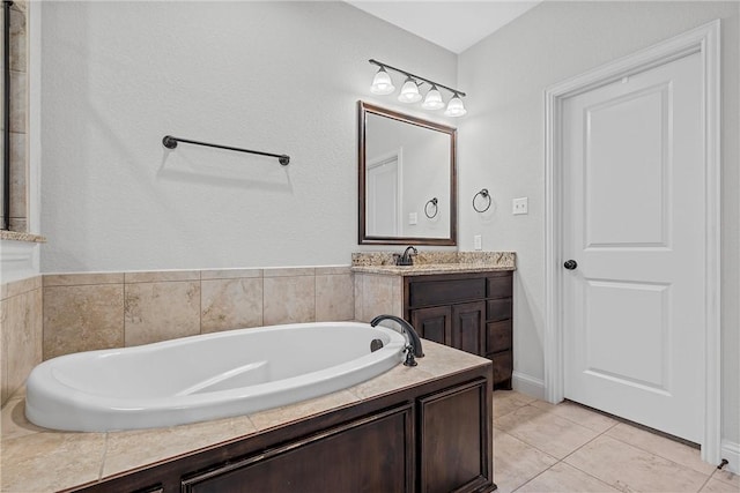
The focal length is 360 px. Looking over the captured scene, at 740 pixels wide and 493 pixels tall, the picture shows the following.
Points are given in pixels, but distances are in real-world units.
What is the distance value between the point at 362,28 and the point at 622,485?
9.45ft

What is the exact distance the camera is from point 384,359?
128 cm

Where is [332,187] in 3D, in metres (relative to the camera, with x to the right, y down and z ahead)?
(-0.24, -0.38, 2.28)

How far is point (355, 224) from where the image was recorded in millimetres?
2377

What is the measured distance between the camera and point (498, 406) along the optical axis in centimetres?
223

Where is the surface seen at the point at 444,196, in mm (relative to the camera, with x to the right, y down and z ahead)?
(597, -398, 2859)

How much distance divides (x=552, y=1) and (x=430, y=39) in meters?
0.84

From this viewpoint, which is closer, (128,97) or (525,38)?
(128,97)

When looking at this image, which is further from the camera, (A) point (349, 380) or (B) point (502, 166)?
(B) point (502, 166)

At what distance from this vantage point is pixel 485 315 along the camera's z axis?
2.35 meters

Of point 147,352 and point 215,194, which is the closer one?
point 147,352

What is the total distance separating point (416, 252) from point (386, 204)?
1.35 feet

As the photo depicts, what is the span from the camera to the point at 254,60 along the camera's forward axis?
2018 mm

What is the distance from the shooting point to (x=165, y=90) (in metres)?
1.76

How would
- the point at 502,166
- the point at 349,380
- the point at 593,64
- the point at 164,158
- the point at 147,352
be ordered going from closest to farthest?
the point at 349,380 < the point at 147,352 < the point at 164,158 < the point at 593,64 < the point at 502,166

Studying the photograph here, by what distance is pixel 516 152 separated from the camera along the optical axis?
250cm

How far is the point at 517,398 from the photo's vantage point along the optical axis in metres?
2.36

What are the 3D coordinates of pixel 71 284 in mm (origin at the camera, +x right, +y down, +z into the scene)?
(-1288, 164, 1538)

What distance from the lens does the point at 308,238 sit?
85.9 inches

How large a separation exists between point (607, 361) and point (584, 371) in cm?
16

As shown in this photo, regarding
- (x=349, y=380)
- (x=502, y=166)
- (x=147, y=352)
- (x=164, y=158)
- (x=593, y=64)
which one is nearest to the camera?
(x=349, y=380)

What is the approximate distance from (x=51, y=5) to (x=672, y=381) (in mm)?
3413

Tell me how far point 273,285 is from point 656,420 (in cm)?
219
